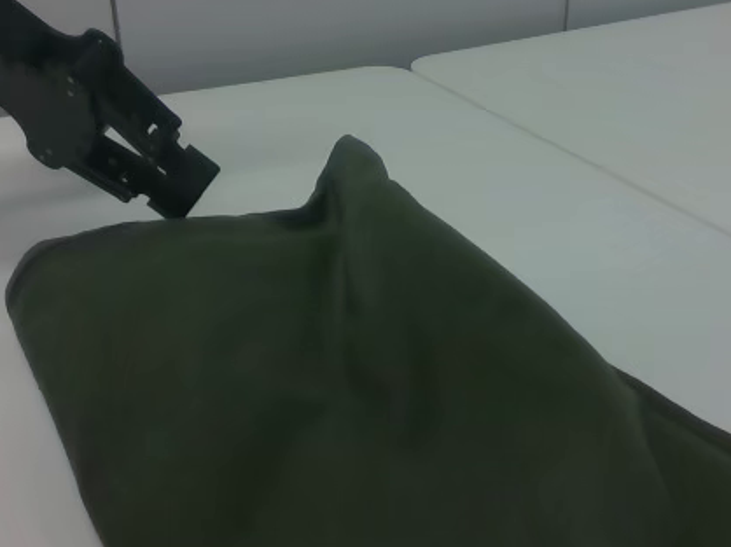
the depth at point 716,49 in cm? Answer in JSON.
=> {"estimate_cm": 85.4}
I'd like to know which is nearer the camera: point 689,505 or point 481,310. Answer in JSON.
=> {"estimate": "point 689,505"}
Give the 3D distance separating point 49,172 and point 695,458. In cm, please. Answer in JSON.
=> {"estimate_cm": 42.9}
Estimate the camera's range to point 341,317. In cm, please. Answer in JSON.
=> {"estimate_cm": 46.5}
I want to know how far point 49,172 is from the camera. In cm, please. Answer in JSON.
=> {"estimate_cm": 64.7}
